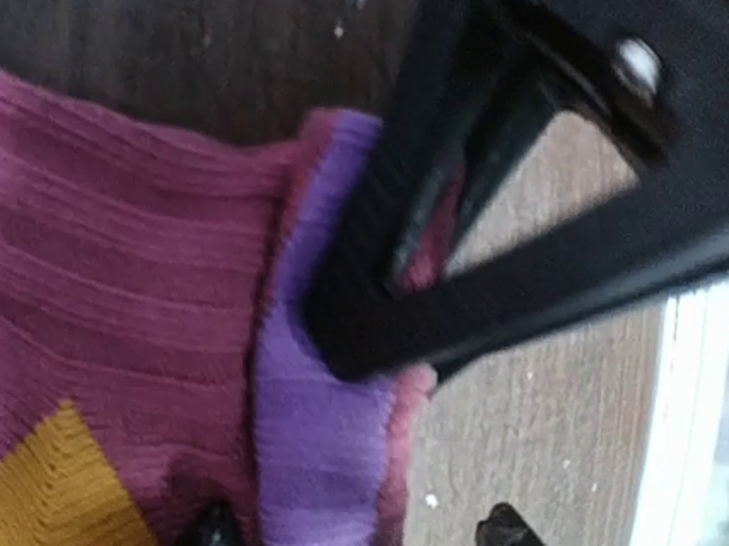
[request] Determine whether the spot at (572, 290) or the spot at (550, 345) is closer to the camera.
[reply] spot at (572, 290)
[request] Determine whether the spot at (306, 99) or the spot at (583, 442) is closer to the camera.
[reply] spot at (306, 99)
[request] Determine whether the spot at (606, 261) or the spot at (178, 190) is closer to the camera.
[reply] spot at (606, 261)
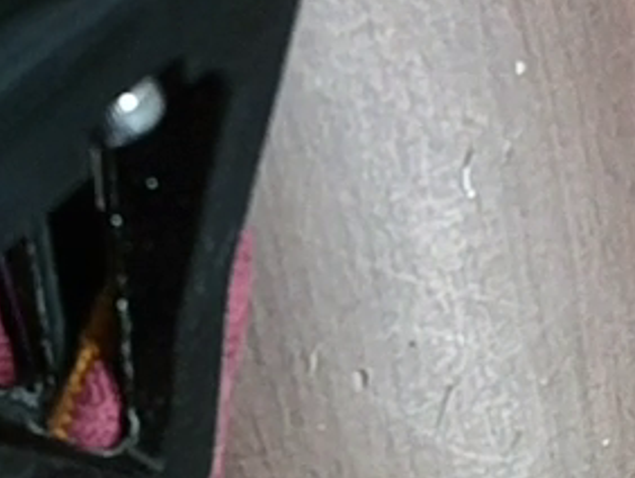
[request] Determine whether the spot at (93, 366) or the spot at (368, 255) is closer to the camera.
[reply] spot at (93, 366)
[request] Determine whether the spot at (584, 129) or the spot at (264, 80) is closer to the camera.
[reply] spot at (264, 80)
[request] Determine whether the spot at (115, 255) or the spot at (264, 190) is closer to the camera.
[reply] spot at (115, 255)
